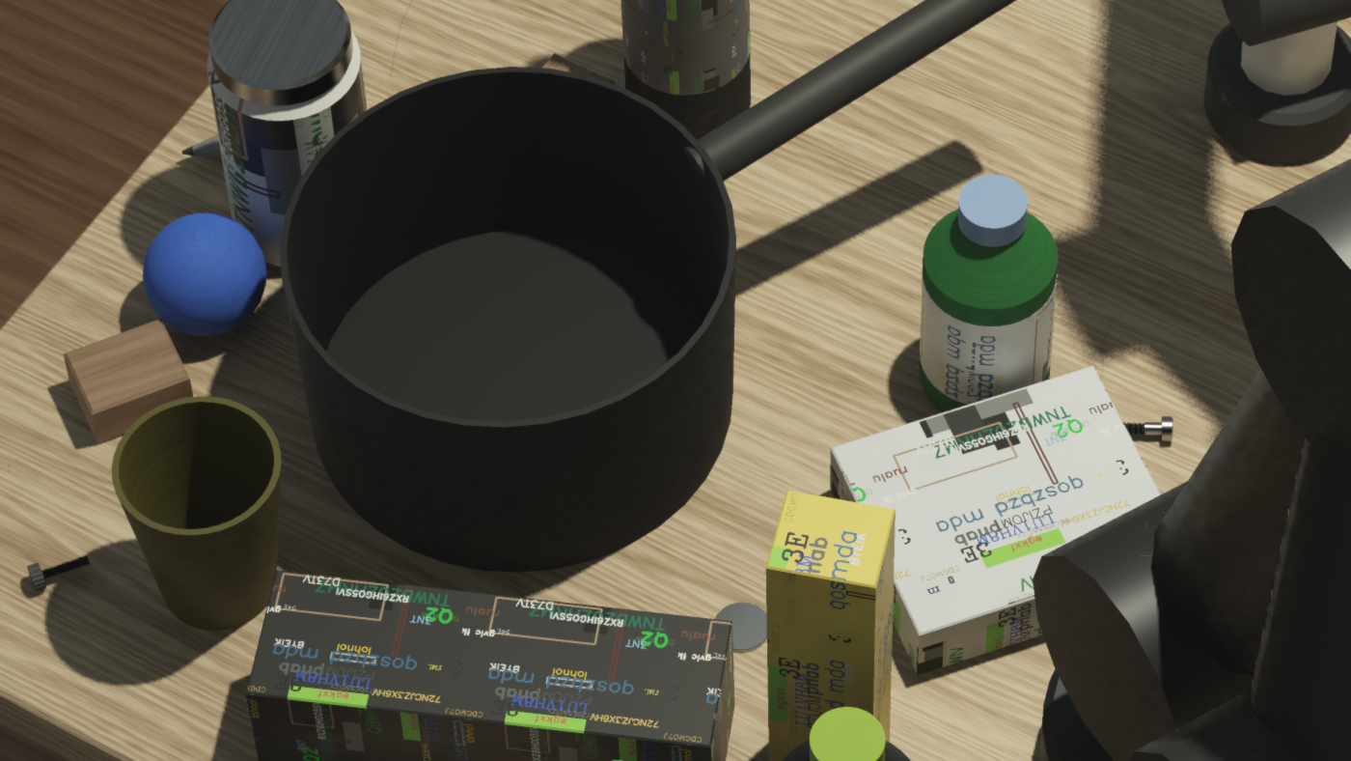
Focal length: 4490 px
Operator: From where this photo was taken, how far away is the jar located at (279, 100) in feet? No need to be exact.
Robot: 7 ft.
Operator: Would you say the spot at (1287, 640) or the box located at (828, 615) is farther from the camera?
Robot: The box located at (828, 615).
Operator: How much greater is the camera distance to the spot at (201, 80) than to the spot at (1310, 310) in feet? No need to be exact.
Robot: 5 ft.
